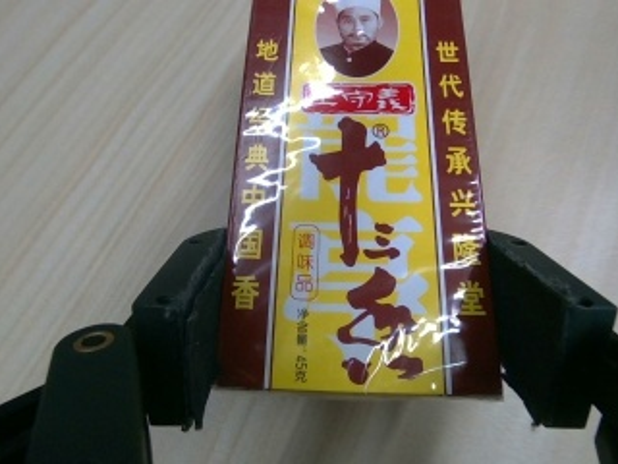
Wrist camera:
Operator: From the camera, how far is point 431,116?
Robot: 0.092 meters.
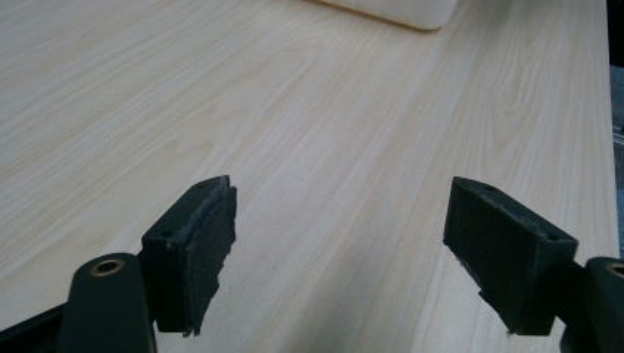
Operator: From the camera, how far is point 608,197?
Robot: 0.193 meters.
